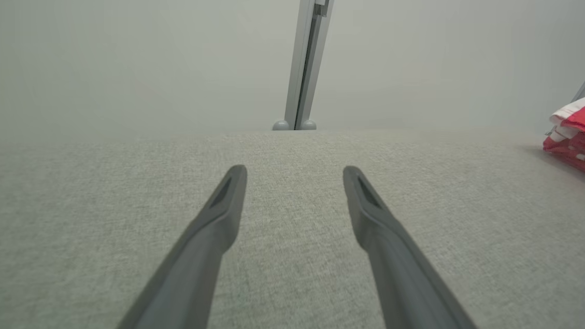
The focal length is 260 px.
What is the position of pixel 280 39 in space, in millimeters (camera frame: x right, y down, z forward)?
(-24, -245, 486)

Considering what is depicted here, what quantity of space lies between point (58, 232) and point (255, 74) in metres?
0.437

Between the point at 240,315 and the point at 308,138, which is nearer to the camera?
the point at 240,315

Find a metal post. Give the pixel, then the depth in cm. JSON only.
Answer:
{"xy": [309, 54], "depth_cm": 53.5}

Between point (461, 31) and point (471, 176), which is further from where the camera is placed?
point (461, 31)

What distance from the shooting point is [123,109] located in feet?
1.581

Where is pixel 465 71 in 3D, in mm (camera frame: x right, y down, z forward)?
(469, -254, 654)

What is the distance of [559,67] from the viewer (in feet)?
2.400

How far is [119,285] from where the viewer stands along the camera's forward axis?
118mm

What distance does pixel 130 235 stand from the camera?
0.463 feet

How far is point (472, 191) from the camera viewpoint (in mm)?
214

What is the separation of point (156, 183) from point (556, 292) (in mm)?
263

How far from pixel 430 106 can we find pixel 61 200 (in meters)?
0.776

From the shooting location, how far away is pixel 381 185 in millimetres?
207

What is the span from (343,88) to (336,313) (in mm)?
545

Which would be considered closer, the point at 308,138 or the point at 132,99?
the point at 308,138

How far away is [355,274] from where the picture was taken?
134 mm

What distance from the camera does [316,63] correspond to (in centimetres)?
53.9
